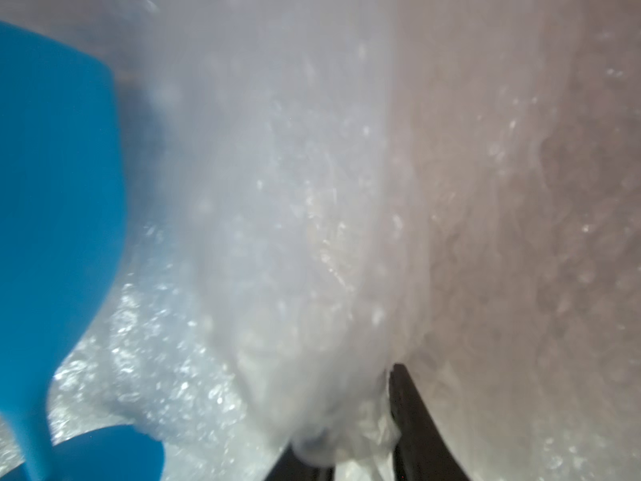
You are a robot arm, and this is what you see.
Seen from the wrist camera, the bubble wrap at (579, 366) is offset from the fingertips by 77 mm right.
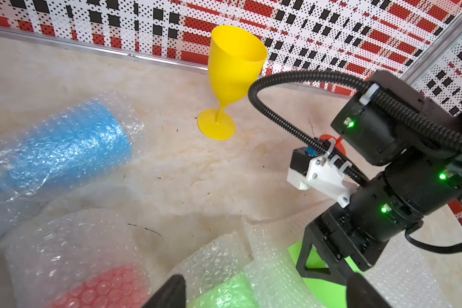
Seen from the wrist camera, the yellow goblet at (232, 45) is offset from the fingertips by 50 mm left.
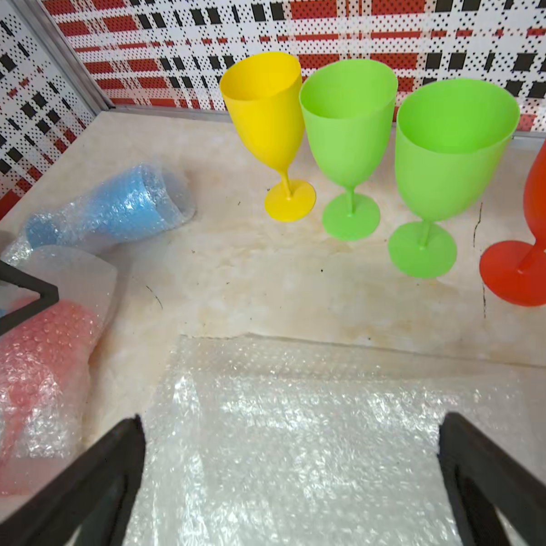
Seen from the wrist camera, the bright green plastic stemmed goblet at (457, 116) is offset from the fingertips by 141 mm right.
